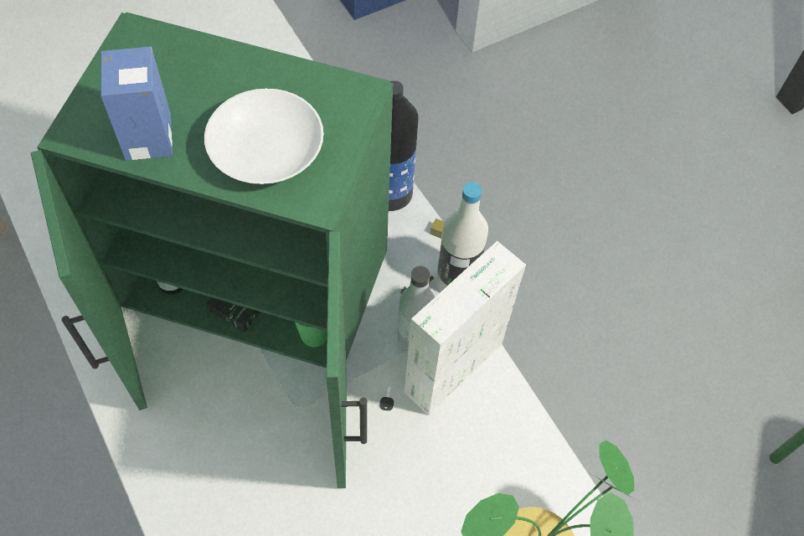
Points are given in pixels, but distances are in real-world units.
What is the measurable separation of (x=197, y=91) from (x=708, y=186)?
1773 mm

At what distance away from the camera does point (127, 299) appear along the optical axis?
1673 millimetres

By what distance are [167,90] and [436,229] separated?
61.5cm

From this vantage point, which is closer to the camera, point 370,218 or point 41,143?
point 41,143

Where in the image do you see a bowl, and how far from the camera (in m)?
[264, 136], 1.280 m

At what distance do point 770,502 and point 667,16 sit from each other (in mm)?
1562

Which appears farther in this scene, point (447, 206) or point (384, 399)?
point (447, 206)

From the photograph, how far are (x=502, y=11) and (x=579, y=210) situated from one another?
662mm

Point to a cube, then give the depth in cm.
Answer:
(437, 228), 175.2 cm

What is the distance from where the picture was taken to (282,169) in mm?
1253

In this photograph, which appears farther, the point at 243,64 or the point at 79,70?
the point at 79,70

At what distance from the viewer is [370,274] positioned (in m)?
1.635

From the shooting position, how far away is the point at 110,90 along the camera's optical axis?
114.2cm

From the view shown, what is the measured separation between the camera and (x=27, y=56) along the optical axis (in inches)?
77.05

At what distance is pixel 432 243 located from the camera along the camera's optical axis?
1.763 m

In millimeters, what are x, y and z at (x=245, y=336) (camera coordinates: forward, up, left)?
(1645, -121, 277)

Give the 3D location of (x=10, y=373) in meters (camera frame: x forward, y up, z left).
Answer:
(2.306, -0.263, 0.972)

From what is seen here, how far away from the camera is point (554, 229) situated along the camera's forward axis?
256.6 cm

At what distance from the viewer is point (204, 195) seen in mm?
1237
